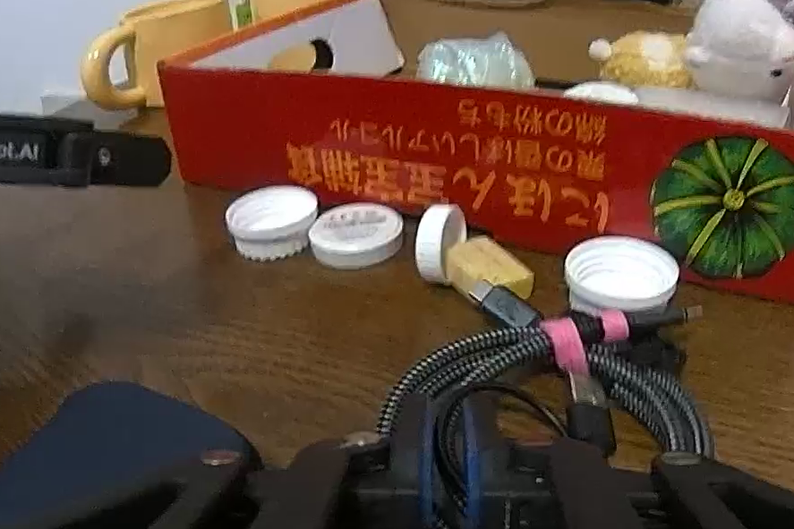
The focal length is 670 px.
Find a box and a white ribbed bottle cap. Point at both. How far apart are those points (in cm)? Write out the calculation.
Box: pixel (542, 169), depth: about 25.6 cm
White ribbed bottle cap: pixel (268, 226), depth: about 28.0 cm
Offset in the image plane: about 11.6 cm
Depth offset = 28.0 - 25.6 = 2.4 cm
Total distance = sqrt(offset in the image plane^2 + depth offset^2) = sqrt(11.6^2 + 2.4^2) = 11.8 cm
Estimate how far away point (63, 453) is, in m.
0.15
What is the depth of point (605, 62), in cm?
36.7
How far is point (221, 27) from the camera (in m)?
0.50
